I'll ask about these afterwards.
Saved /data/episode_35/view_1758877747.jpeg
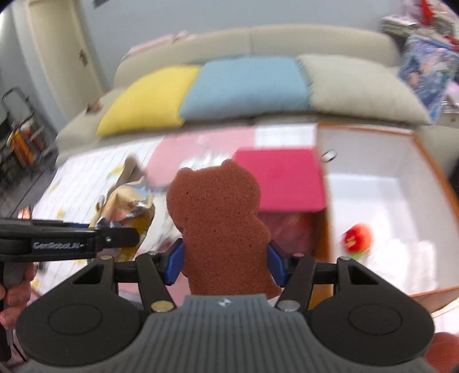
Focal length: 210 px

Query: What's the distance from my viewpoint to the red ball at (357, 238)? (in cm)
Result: 26.0 cm
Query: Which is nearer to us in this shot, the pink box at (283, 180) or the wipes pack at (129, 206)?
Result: The wipes pack
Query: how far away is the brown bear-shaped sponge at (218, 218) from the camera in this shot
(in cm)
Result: 13.4 cm
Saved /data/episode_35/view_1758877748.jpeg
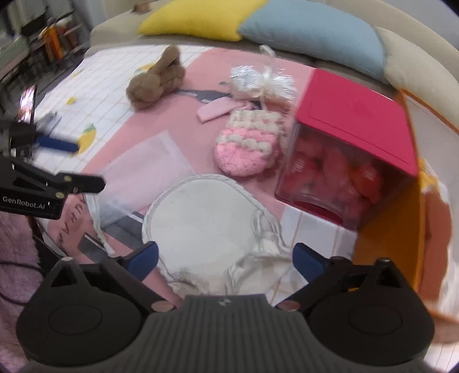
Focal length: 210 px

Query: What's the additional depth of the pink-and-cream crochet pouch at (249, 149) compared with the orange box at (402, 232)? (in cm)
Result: 12.5 cm
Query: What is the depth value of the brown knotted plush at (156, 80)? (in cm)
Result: 29.8 cm
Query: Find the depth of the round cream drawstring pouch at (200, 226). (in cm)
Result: 22.5 cm
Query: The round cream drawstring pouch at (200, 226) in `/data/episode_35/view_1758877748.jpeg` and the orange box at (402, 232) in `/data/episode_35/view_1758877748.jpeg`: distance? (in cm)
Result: 19.3 cm
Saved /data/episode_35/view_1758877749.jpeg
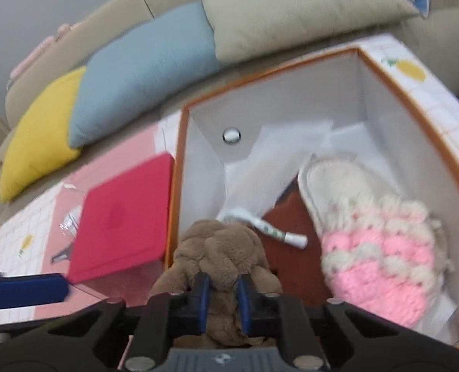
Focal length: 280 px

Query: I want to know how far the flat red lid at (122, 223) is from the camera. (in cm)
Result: 23.8 cm
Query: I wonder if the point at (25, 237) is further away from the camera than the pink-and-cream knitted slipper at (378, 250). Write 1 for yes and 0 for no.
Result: 1
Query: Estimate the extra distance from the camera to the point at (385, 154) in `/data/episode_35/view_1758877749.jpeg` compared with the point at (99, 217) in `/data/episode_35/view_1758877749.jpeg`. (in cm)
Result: 4.1 cm
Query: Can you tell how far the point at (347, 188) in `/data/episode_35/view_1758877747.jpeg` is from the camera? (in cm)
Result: 36.7 cm
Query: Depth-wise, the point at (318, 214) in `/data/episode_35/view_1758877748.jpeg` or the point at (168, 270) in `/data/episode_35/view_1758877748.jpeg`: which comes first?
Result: The point at (168, 270) in `/data/episode_35/view_1758877748.jpeg`
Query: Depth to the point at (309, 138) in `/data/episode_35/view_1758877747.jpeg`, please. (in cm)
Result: 49.9 cm
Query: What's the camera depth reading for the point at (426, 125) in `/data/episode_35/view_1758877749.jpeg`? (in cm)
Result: 17.9 cm
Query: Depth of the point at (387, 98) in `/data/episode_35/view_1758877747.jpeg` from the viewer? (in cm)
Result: 46.4 cm
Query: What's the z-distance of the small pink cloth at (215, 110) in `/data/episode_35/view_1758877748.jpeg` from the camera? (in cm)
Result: 32.5 cm
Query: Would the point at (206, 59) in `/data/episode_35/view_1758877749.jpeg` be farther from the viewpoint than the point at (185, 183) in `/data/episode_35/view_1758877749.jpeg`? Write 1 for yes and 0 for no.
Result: 1
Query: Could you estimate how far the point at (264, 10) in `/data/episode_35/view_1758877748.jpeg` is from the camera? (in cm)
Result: 45.9 cm
